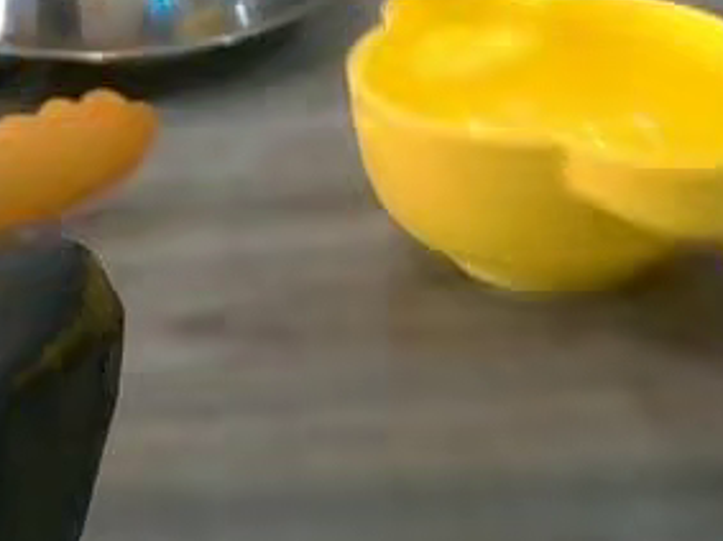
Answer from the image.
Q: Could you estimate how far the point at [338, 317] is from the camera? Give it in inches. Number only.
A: 10.1
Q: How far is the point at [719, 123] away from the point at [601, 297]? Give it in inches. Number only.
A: 2.1
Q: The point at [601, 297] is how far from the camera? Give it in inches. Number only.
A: 10.0
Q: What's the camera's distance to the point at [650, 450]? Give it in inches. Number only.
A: 8.3
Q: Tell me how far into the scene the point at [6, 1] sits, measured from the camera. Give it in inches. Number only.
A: 15.1
